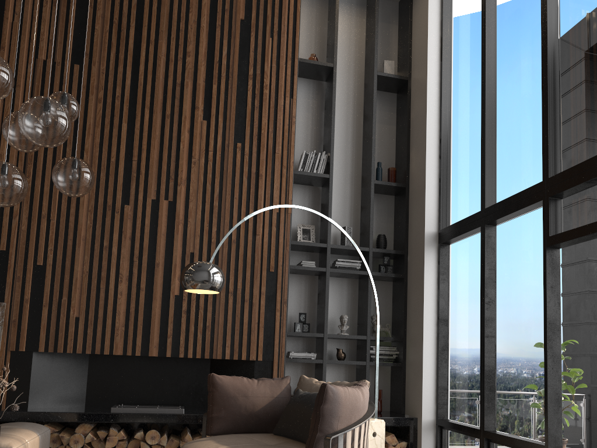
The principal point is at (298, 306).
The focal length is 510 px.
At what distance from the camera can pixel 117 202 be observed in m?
5.16

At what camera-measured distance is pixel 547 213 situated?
3.97 metres

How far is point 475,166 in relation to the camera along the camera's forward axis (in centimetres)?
521

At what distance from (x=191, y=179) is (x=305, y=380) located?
248cm

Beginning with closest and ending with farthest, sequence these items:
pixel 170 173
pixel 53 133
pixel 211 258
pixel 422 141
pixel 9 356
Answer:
1. pixel 53 133
2. pixel 211 258
3. pixel 9 356
4. pixel 170 173
5. pixel 422 141

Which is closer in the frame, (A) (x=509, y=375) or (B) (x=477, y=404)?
(A) (x=509, y=375)

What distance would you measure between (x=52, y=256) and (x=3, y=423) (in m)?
1.61

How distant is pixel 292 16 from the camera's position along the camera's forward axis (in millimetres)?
5788

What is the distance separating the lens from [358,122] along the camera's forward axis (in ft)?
21.0

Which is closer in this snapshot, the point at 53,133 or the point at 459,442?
the point at 53,133

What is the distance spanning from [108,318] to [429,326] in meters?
3.34

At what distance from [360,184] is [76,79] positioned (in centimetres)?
333

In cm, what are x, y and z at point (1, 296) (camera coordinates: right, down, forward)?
(-283, -10, 487)

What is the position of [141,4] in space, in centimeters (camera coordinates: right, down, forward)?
(-167, -321, 543)

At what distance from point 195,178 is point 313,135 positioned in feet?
5.67

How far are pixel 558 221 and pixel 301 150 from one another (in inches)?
127

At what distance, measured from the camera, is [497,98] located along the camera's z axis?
492 cm

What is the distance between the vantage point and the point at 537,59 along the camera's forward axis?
4.36m

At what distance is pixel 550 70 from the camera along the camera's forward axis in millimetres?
4078

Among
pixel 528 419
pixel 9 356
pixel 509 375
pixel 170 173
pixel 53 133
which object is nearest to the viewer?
pixel 53 133

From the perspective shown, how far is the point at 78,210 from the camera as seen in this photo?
510 cm

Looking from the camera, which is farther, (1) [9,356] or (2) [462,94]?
(2) [462,94]

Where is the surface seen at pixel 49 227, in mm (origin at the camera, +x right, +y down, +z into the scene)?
(-2445, -780, 5019)
